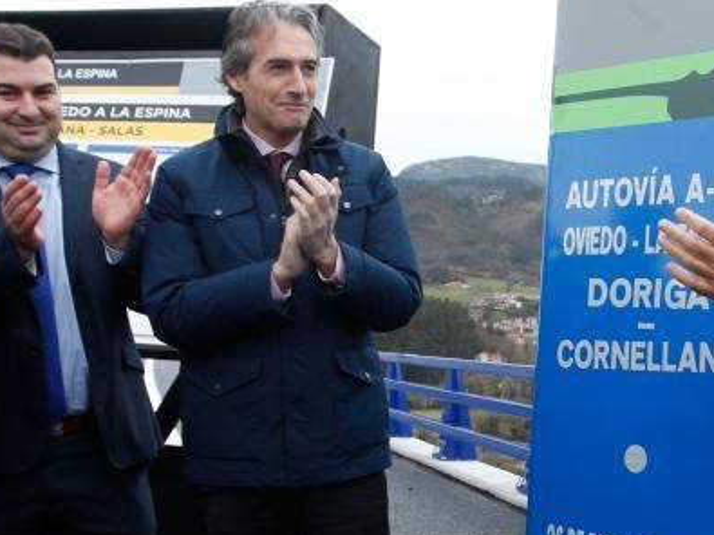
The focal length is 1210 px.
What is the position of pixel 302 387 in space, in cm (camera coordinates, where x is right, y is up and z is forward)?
(-13, -30, 302)

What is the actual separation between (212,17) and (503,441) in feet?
16.7

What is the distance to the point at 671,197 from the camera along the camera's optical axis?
2576mm

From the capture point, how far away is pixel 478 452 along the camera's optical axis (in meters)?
11.4

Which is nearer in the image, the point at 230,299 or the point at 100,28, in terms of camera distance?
the point at 230,299

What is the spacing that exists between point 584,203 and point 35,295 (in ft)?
4.98

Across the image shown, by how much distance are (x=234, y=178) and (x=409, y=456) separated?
902 centimetres

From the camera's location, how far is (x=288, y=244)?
2886 mm

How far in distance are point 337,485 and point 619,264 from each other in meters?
0.91

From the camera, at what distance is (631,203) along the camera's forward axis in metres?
2.67

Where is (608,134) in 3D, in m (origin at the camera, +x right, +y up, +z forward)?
(0.57, 0.30, 2.74)

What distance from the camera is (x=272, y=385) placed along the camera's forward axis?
303 cm

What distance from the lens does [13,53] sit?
342cm

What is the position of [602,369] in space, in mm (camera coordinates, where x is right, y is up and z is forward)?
(558, -232, 2699)

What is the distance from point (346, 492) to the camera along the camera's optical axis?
305cm

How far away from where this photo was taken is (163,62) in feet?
19.8

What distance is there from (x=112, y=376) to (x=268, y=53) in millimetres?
973

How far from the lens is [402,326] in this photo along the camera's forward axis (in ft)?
10.3

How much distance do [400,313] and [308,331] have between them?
24 centimetres

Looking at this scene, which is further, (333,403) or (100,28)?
(100,28)
